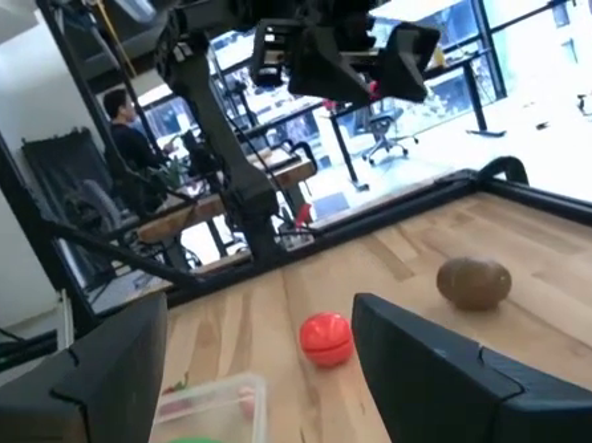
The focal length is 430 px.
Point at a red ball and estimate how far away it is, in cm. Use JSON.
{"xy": [327, 337], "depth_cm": 42.8}
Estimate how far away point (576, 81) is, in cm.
348.7
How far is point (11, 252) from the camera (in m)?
3.599
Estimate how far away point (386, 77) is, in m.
0.381
